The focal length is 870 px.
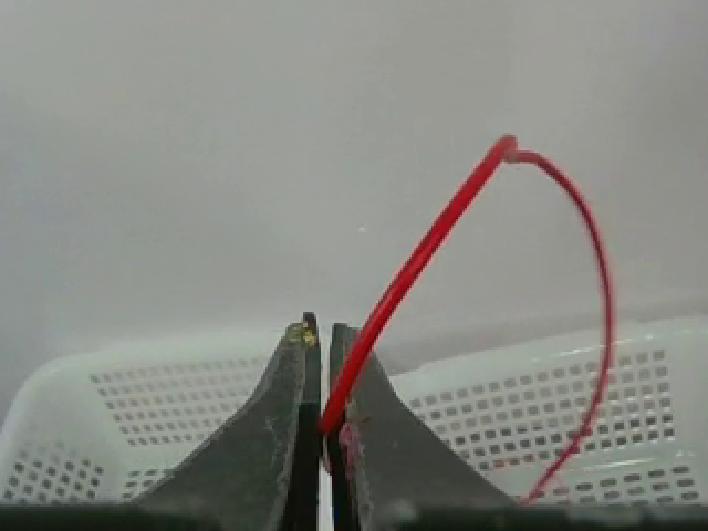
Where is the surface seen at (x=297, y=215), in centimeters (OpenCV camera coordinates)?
(-3.4, -3.0, 52.2)

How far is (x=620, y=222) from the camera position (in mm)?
503

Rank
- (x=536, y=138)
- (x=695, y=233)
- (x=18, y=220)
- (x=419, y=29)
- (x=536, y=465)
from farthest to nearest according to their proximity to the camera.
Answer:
(x=536, y=465), (x=18, y=220), (x=695, y=233), (x=536, y=138), (x=419, y=29)

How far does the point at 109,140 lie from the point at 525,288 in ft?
0.892

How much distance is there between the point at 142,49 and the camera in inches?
17.18

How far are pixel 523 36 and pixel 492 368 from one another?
225 millimetres

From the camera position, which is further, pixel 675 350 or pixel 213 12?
pixel 675 350

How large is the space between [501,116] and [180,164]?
18.4cm

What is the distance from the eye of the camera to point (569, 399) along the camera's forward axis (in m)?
0.565

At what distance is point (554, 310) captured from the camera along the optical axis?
0.571m

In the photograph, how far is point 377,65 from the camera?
432mm

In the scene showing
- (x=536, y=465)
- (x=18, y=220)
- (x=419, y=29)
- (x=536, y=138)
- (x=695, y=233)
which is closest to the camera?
(x=419, y=29)

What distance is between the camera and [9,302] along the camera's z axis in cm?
61.2

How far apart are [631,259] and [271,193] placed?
0.222m

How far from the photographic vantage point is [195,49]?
0.434m

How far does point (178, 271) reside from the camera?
0.571 m

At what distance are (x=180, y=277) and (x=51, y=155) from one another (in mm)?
122

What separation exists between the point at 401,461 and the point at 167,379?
57.8cm

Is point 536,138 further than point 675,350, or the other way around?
point 675,350

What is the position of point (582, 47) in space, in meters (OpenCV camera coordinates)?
(0.111, -0.106, 0.415)

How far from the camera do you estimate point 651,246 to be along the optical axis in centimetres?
51.7

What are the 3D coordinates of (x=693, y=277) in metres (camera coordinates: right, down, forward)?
(0.209, 0.007, 0.535)

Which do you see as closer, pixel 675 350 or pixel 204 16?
pixel 204 16
